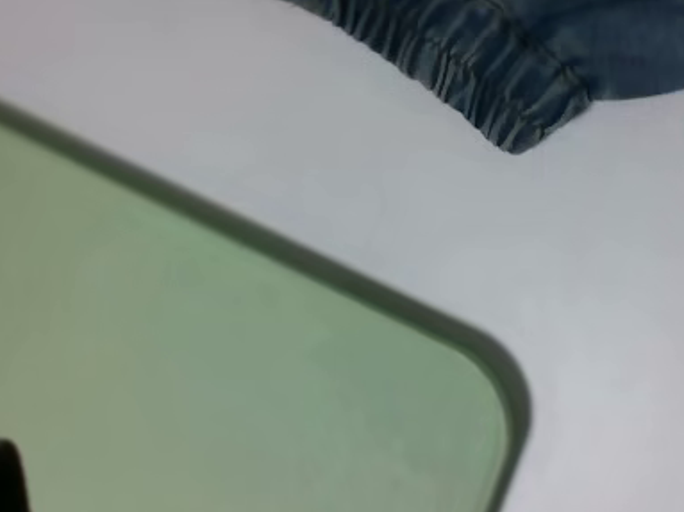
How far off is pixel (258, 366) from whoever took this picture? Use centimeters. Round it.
~48 centimeters
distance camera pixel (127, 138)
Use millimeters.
~502 millimeters
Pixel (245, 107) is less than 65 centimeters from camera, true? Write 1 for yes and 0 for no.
1
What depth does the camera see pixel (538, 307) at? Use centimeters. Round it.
~42 centimeters
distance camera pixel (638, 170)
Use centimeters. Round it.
~40 centimeters
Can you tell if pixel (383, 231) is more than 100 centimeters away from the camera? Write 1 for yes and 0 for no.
0
